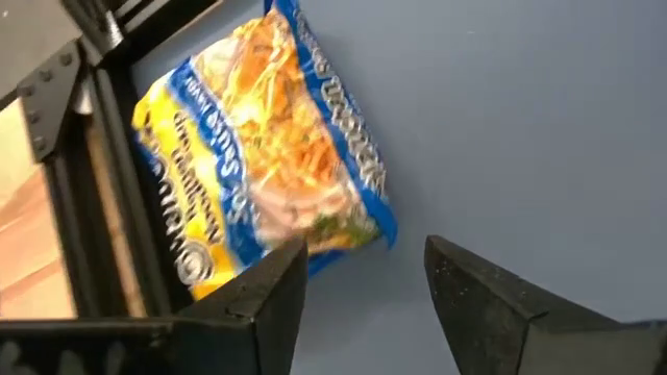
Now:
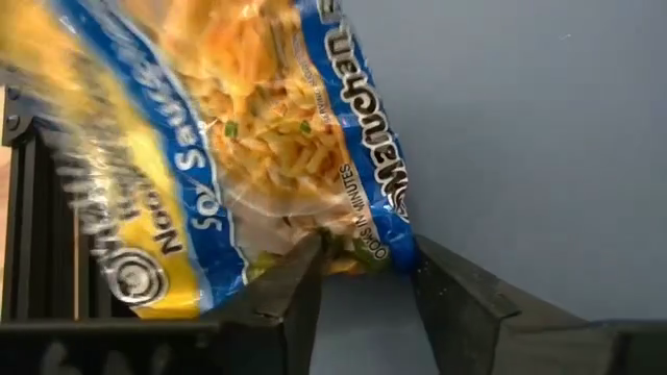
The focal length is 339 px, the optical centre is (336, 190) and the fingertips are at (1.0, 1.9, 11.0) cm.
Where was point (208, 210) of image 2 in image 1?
[239, 204]
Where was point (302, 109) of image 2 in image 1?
[304, 127]
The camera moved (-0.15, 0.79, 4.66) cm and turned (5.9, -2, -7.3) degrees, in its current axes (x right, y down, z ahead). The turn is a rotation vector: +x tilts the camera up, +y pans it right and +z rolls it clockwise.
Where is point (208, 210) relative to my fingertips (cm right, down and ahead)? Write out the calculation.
In image 1: (239, 204)
Lens distortion: small
Without the rotation = (239, 204) rotated by (-5.9, 2, 7.3) degrees = (248, 227)
Disparity in x = 248 − 208 = 40 px
Pixels from centre = 248 − 336 = -88 px
Depth = (focal length × move right − pixels from centre × move ahead) ÷ disparity = (339 × (-0.15) − (-88) × 4.66) ÷ 40 = (-50.85 − (-410.08)) ÷ 40 = 359.23 ÷ 40 = 9.0 cm
Right of the camera = (x − centre x) × depth ÷ focal length = (208 − 336) × 9.0 ÷ 339 = -3.4 cm
Down from the camera = (y − centre y) × depth ÷ focal length = (210 − 190) × 9.0 ÷ 339 = 0.5 cm
From the fingertips = (right, down, depth) − fingertips = (-3.4, 0.5, 9.0) − (1.0, 1.9, 11.0) = (-4.4, -1.4, -2.0) cm
Between the fingers? no
